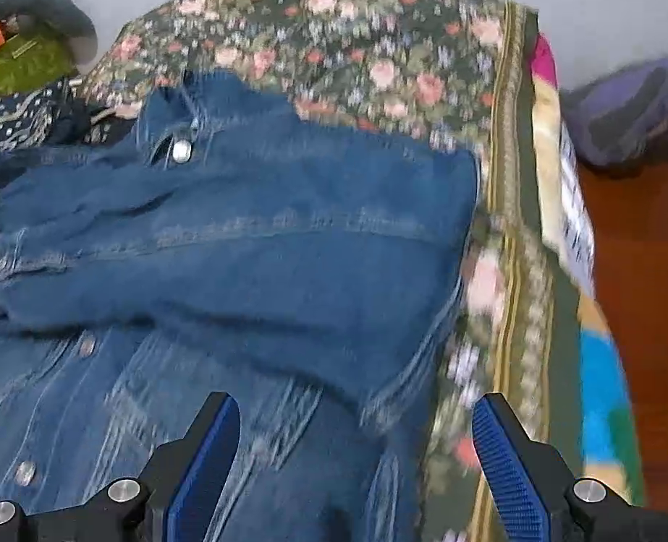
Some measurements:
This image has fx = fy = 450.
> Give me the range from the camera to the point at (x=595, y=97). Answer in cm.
About 110.6 cm.
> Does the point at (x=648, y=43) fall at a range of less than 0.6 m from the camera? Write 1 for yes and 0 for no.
0
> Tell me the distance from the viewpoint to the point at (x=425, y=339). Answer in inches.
9.0 in, roughly.
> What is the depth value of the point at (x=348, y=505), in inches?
About 6.7 in from the camera.
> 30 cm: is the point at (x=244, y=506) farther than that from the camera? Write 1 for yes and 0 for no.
0
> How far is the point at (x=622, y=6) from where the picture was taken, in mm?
I'd estimate 1035 mm.
